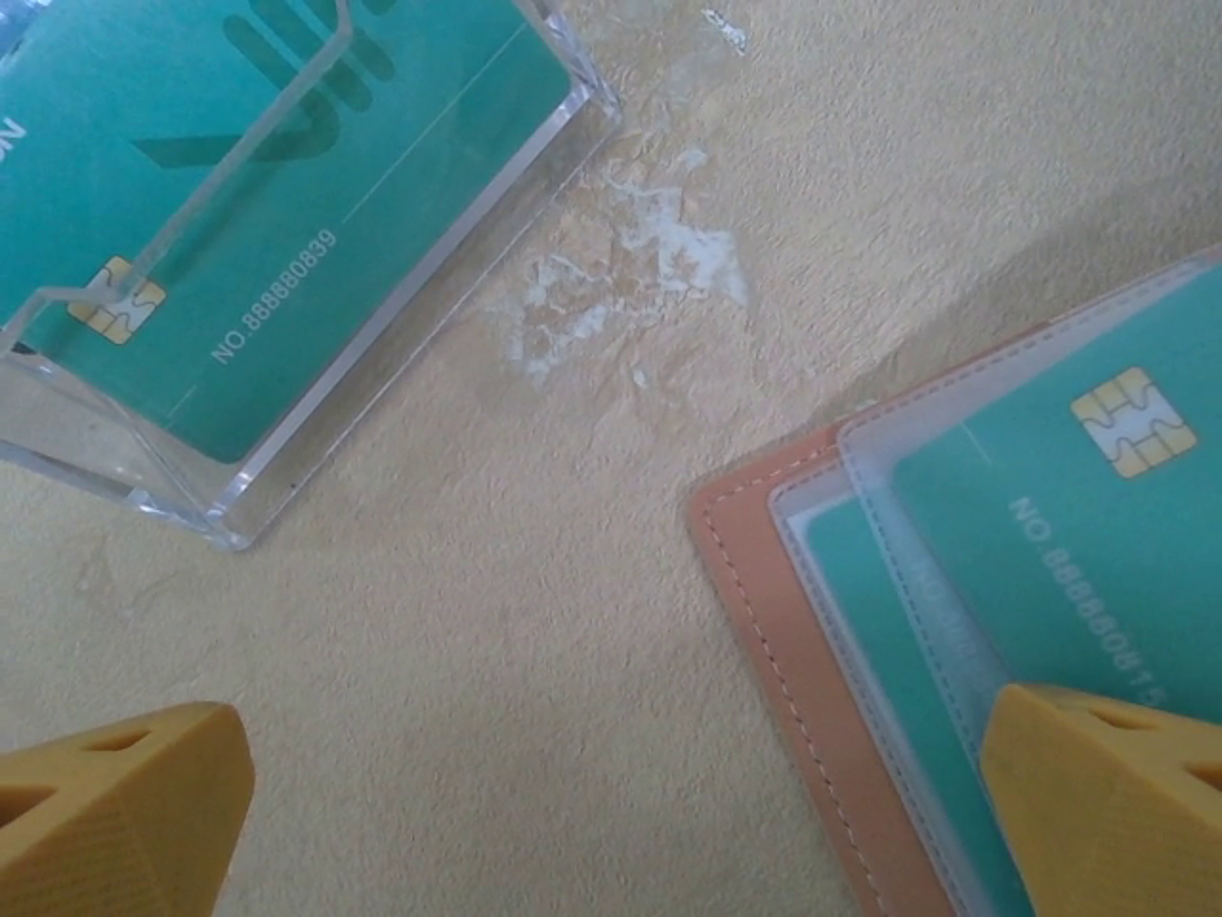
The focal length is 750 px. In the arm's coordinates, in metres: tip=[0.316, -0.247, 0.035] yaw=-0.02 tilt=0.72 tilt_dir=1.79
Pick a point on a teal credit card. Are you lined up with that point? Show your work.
Teal credit card: pixel (1066, 507)
Where the gripper would land if lowered straight down: (635, 710)
Offset right in the image ≈ 0.056 m
Offset up in the image ≈ 0.027 m
Image right, in the arm's axes = (cos(yaw), sin(yaw)) = (cos(-0.02), sin(-0.02)) = (1.000, -0.020)
Image up, in the arm's axes = (-sin(yaw), cos(yaw)) = (0.020, 1.000)
Move = offset right · image right + offset up · image up = 0.056 · (1.000, -0.020) + 0.027 · (0.020, 1.000) = (0.057, 0.026) m
New position = tip + move = (0.316, -0.247) + (0.057, 0.026) = (0.373, -0.221) m
Length of the move = √(0.057² + 0.026²) = 0.063 m
Lined up (within 0.02 m)? 0.063 ≥ 0.02, so no
